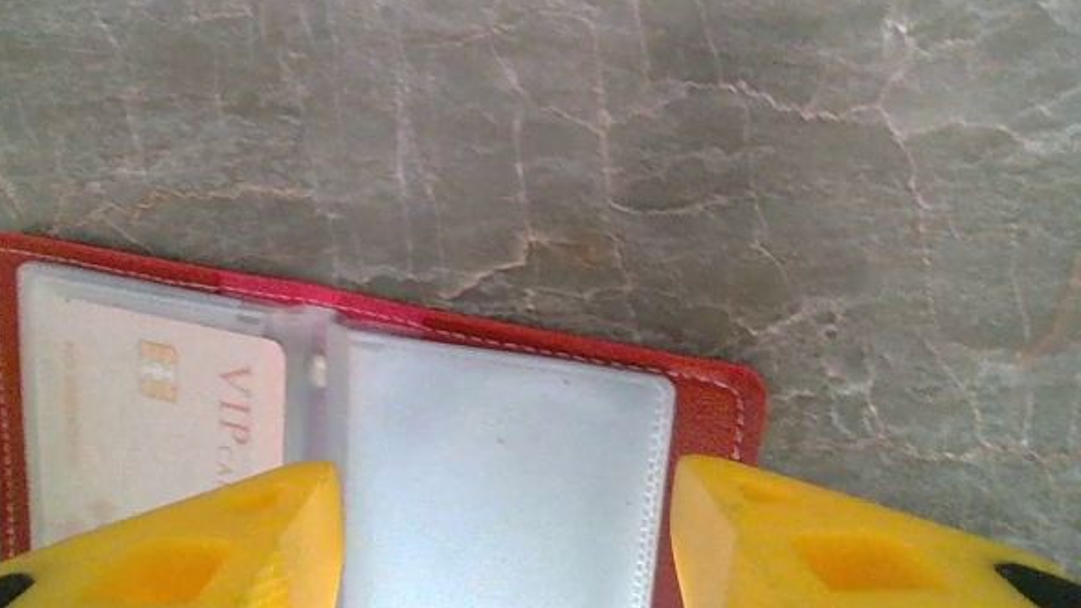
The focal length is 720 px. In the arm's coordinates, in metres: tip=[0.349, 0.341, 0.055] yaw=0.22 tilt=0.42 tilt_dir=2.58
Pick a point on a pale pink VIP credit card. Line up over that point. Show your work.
Pale pink VIP credit card: pixel (153, 410)
Spot straight below the gripper: (563, 391)
Offset right in the picture ≈ -0.088 m
Offset up in the picture ≈ -0.014 m
Picture right, in the arm's axes = (cos(yaw), sin(yaw)) = (cos(0.22), sin(0.22)) = (0.976, 0.218)
Picture up, in the arm's axes = (-sin(yaw), cos(yaw)) = (-0.218, 0.976)
Move = offset right * picture right + offset up * picture up = -0.088 * (0.976, 0.218) + (-0.014) * (-0.218, 0.976) = (-0.083, -0.033) m
Goal = tip + move = (0.349, 0.341) + (-0.083, -0.033) = (0.266, 0.308) m
Distance to move = sqrt((-0.083)^2 + (-0.033)^2) = 0.089 m
Lined up before moving (within 0.02 m)? 0.089 >= 0.02, so no
